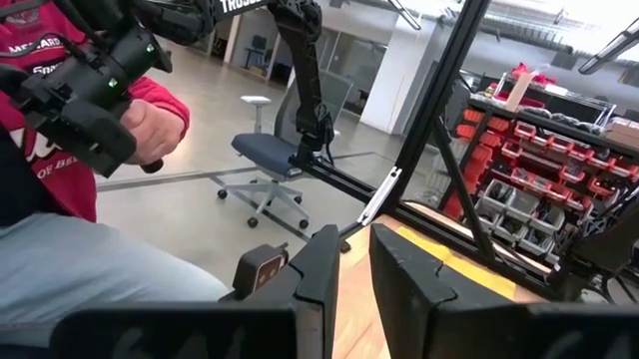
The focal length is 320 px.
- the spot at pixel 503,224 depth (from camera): 2.04 m
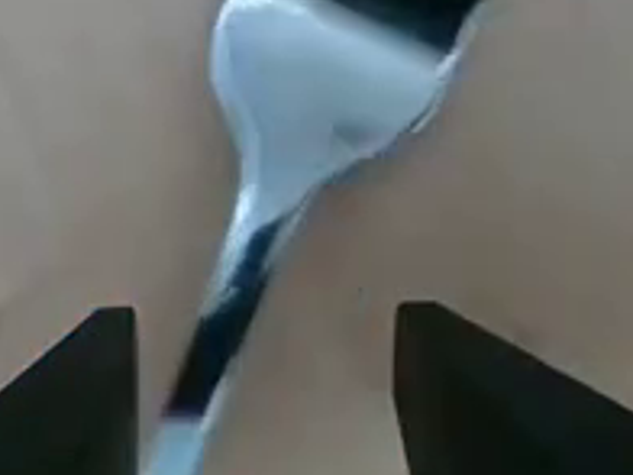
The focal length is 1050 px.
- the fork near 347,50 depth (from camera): 0.10 m
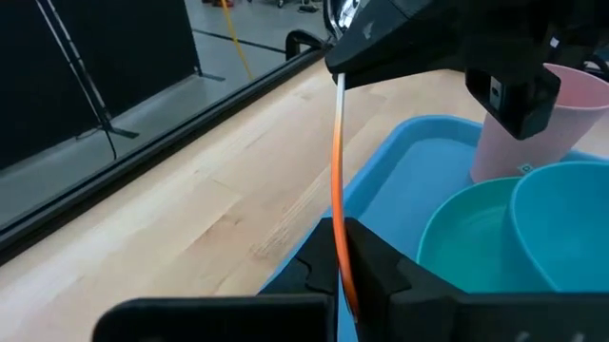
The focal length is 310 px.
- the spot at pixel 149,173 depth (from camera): 0.33 m
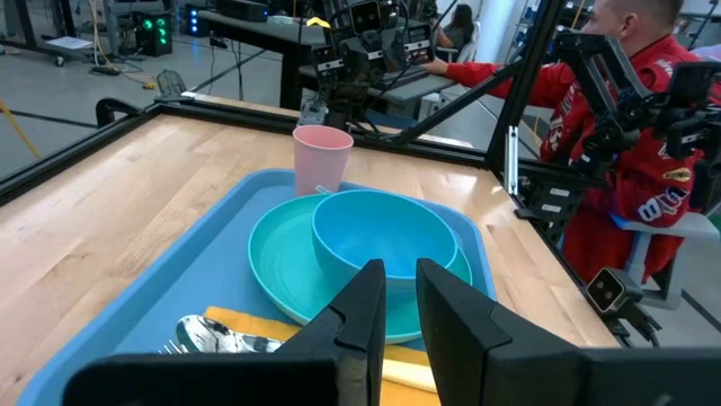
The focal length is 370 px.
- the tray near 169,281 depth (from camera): 0.37 m
